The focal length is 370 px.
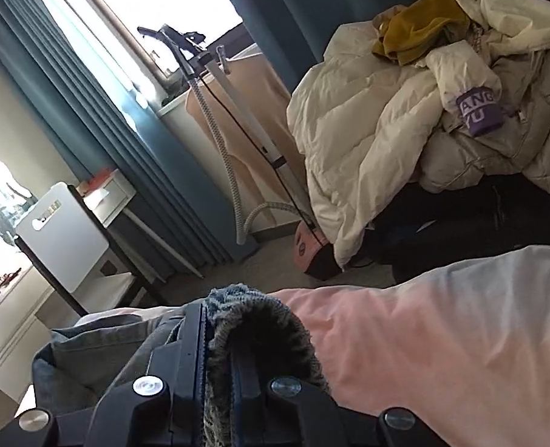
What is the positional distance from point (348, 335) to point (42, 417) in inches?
14.06

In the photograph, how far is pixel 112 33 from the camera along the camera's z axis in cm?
146.1

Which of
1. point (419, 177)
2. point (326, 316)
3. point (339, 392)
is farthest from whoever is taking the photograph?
point (419, 177)

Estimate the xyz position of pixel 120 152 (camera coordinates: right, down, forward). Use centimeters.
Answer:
(-75.4, -35.5, 168.9)

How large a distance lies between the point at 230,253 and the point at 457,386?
1.620m

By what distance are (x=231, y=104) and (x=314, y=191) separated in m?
0.463

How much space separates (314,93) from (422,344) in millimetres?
747

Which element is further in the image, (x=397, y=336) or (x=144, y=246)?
(x=144, y=246)

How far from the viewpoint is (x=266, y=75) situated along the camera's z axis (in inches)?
50.57

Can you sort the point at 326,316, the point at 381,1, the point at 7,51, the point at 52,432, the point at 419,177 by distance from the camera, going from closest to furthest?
the point at 52,432, the point at 326,316, the point at 419,177, the point at 381,1, the point at 7,51

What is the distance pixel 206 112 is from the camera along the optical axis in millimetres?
1172

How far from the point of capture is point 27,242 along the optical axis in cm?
107.4

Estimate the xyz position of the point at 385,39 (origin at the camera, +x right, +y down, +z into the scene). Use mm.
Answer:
(265, -409, 745)

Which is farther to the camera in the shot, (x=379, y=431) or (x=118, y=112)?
(x=118, y=112)

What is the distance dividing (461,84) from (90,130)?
1.693 m

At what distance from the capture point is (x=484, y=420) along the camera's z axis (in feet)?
0.784

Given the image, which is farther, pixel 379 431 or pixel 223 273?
pixel 223 273

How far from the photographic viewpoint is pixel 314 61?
1.173 m

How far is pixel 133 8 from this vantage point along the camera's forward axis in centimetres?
138.6

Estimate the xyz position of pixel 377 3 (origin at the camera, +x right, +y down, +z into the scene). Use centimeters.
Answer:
(35.0, -67.5, 98.8)

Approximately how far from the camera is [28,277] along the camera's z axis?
123.7 cm

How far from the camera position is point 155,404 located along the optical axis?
73 millimetres

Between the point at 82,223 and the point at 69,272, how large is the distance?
208 mm
